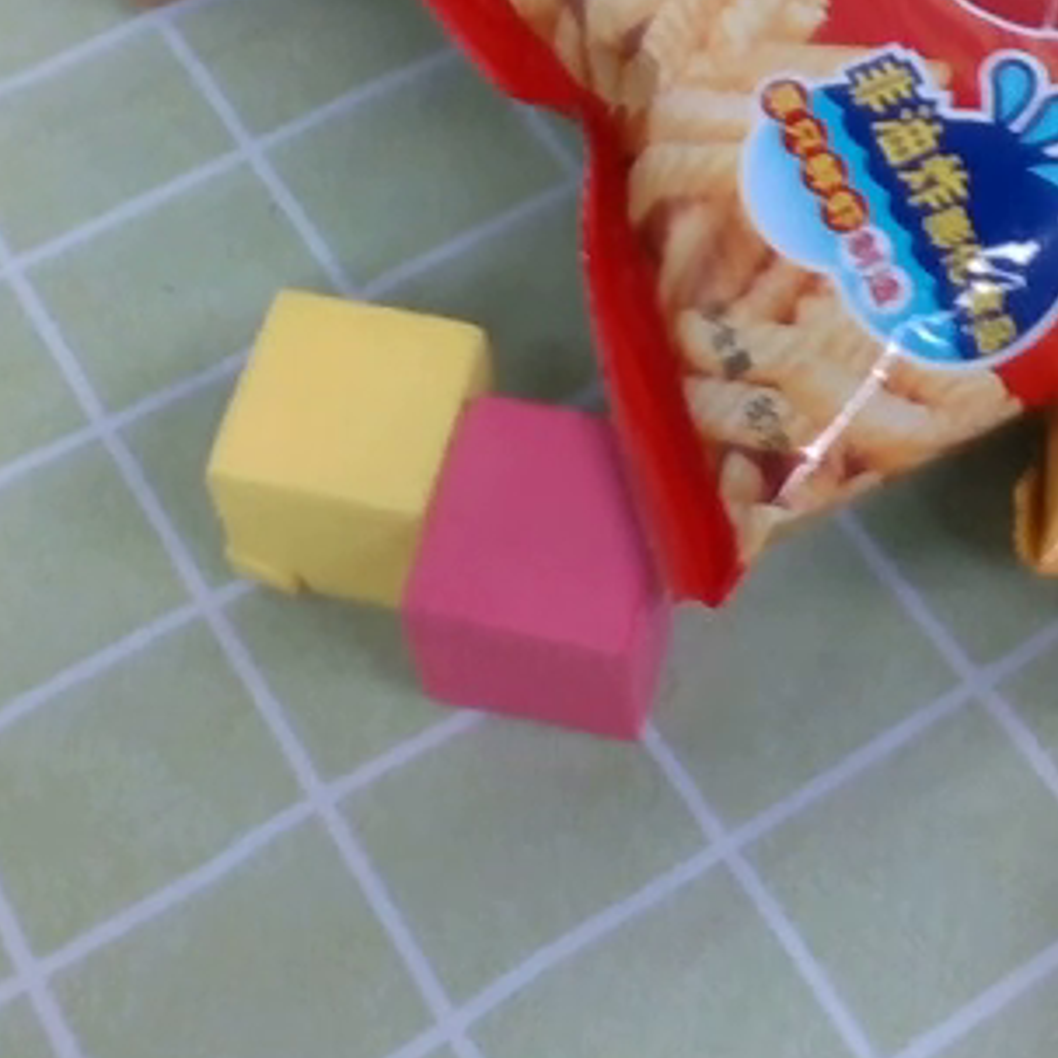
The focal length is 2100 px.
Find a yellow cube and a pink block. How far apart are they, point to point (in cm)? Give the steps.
Yellow cube: pixel (347, 399), depth ≈ 33.4 cm
Pink block: pixel (535, 609), depth ≈ 31.4 cm
Difference across the image ≈ 4.4 cm
Depth difference = 33.4 − 31.4 = 2.0 cm
Straight-line distance = √(difference across the image² + depth difference²) = √(4.4² + 2.0²) = 4.8 cm
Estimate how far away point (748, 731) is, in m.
0.34
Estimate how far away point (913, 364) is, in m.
0.32
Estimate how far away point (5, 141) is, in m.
0.41
